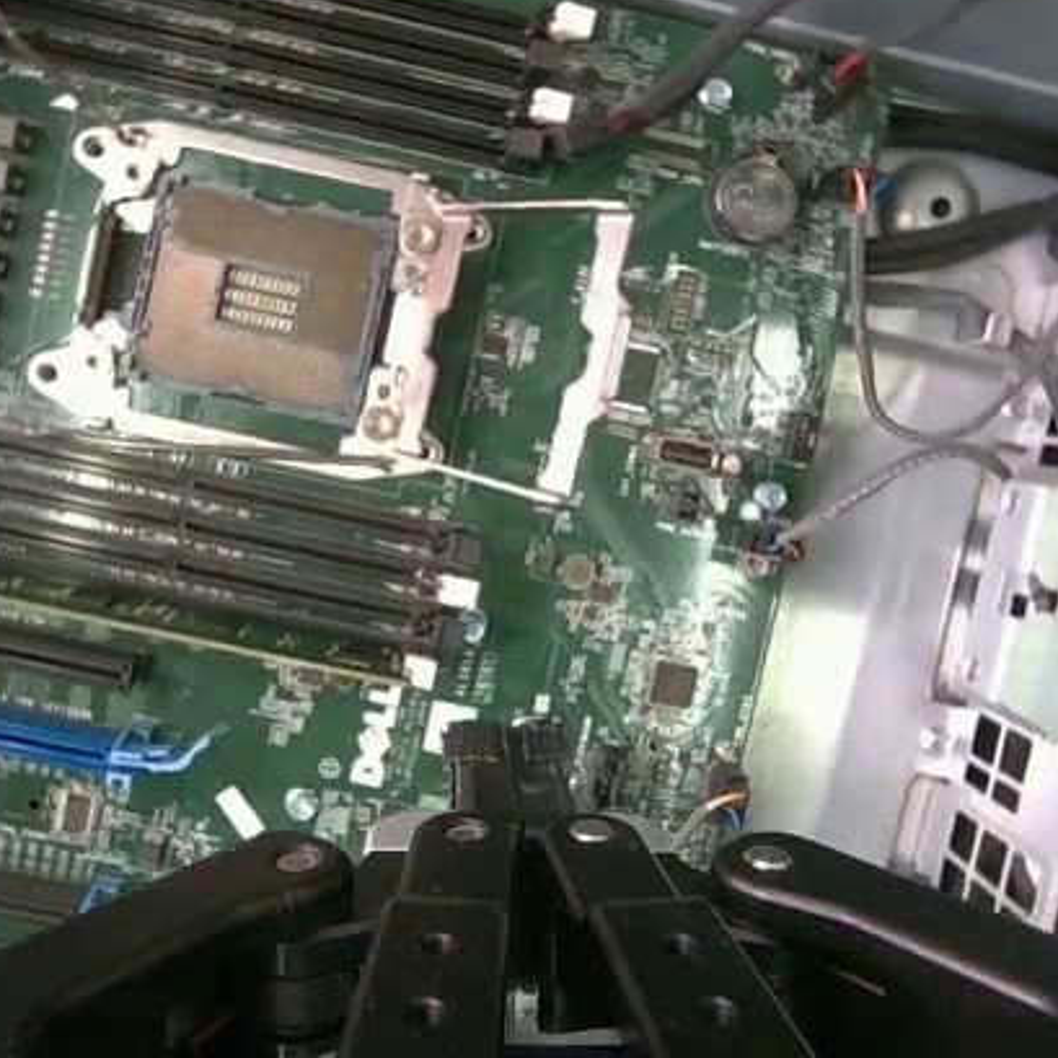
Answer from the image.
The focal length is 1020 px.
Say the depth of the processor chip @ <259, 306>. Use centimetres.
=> about 25.0 centimetres
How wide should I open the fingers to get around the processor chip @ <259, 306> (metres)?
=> about 0.058 metres
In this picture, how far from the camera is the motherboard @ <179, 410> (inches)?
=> about 9.9 inches
